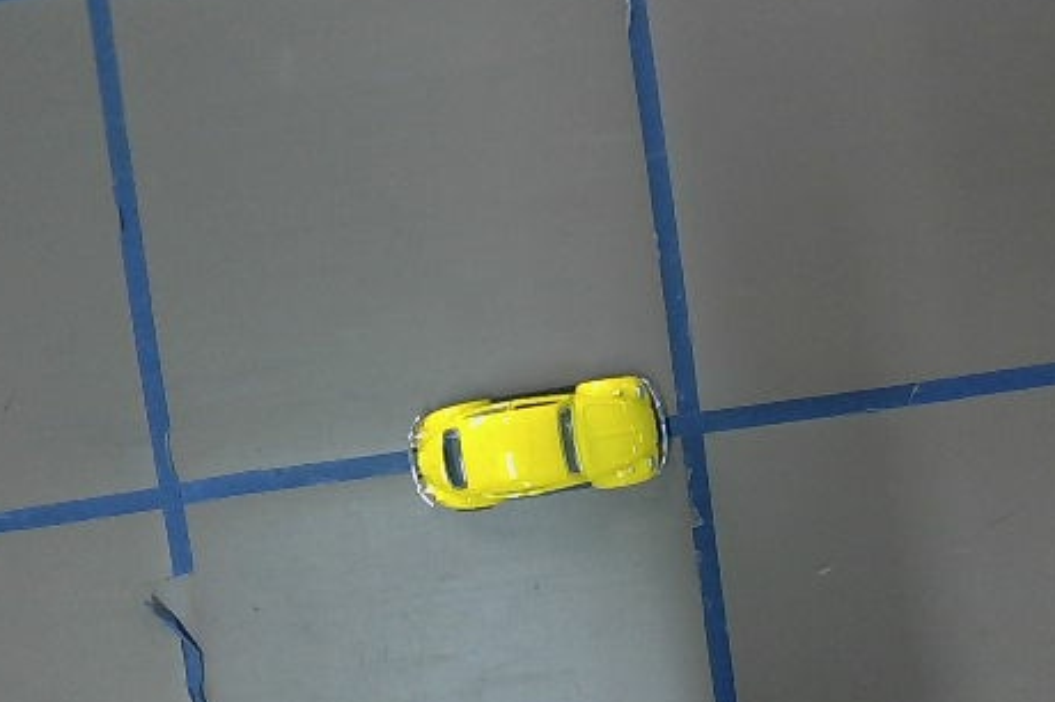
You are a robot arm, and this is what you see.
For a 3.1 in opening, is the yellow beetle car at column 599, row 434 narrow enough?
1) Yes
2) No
1
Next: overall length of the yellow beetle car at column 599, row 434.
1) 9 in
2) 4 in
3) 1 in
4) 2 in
2
